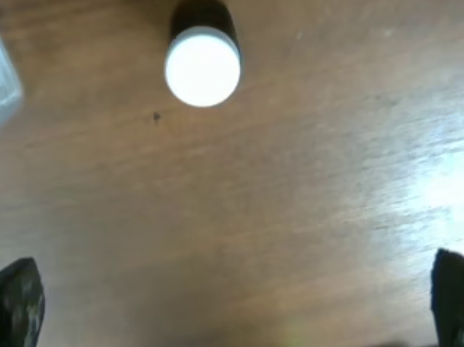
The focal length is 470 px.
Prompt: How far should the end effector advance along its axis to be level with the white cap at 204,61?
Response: 10.4 centimeters

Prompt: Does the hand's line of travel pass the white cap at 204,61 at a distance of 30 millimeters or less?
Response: yep

